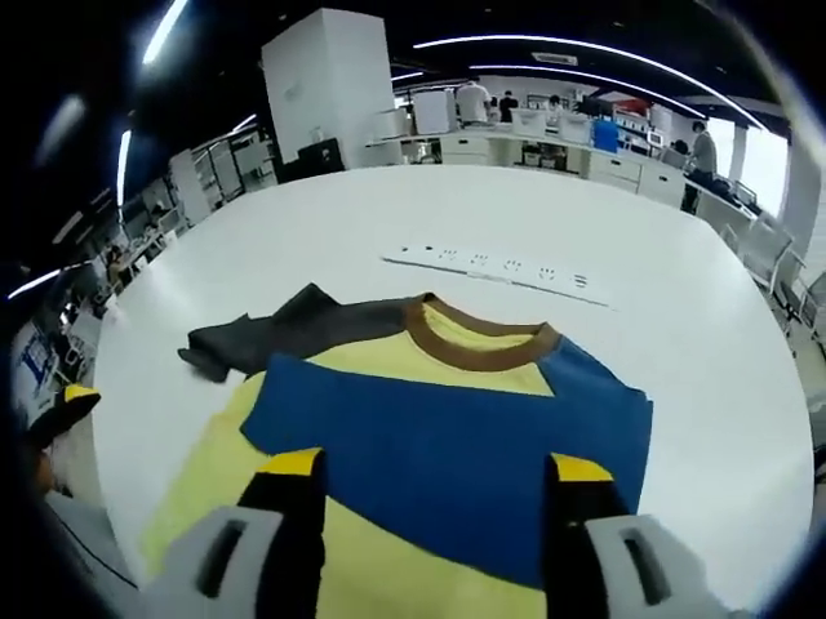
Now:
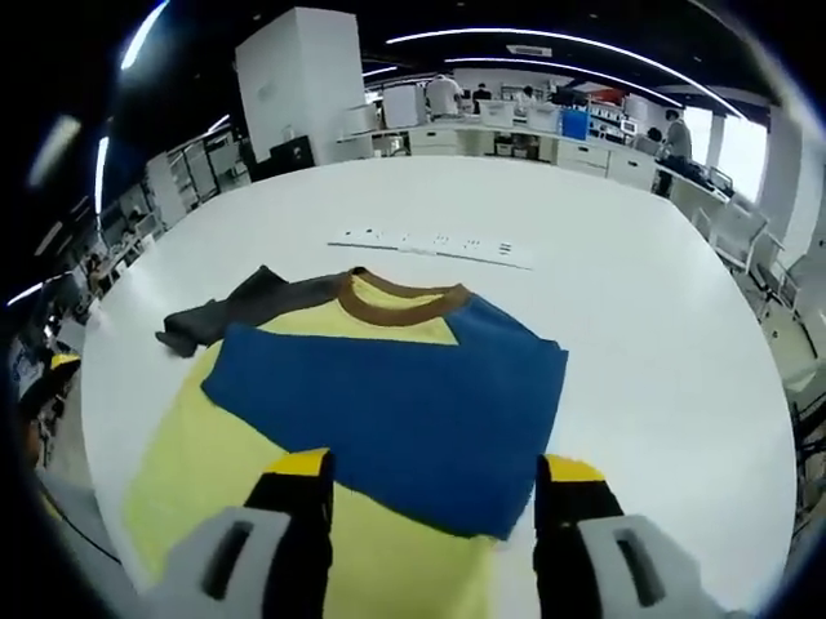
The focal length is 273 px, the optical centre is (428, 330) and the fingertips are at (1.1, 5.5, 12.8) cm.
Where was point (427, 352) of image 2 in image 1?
[520, 404]
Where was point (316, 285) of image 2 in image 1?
[378, 311]
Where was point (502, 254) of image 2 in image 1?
[579, 287]
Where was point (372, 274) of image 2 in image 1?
[443, 302]
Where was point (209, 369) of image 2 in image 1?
[249, 408]
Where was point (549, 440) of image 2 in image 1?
[639, 498]
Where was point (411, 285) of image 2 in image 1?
[489, 319]
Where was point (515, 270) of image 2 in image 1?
[593, 306]
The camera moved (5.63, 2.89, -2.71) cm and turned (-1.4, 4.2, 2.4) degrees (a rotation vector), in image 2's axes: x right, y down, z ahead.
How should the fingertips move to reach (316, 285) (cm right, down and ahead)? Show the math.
In image 1: (378, 311)
Lens distortion: too large to triangulate
Depth by eye ≈ 29.4 cm
Right of the camera ≈ -12.9 cm
Down from the camera ≈ -5.2 cm
Offset = (right, down, depth) - fingertips = (-12.9, -5.2, 29.4) - (1.1, 5.5, 12.8) = (-14.0, -10.7, 16.6) cm
Would closing now pinch that exact spot? no
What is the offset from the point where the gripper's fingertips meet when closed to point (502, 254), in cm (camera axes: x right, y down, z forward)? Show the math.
In image 1: (579, 287)
Lens distortion: too large to triangulate
Depth by eye ≈ 31.2 cm
Right of the camera ≈ 9.0 cm
Down from the camera ≈ -9.2 cm
Offset = (right, down, depth) - fingertips = (9.0, -9.2, 31.2) - (1.1, 5.5, 12.8) = (7.9, -14.7, 18.4) cm
Would closing now pinch that exact spot? no
